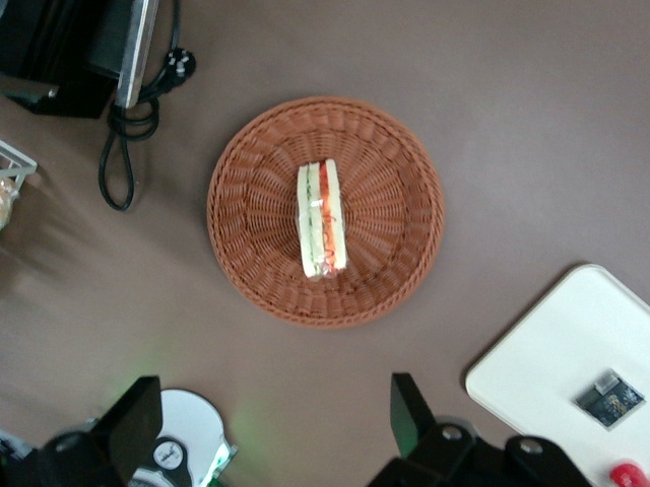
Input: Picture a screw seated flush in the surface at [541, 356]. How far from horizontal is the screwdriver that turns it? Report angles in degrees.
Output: 89
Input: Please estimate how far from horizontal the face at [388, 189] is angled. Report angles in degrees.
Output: 6
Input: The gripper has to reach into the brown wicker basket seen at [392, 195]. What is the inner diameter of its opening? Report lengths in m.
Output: 0.275
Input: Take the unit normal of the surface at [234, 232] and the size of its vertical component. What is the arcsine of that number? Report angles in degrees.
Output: 31
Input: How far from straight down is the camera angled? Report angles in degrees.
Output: 15
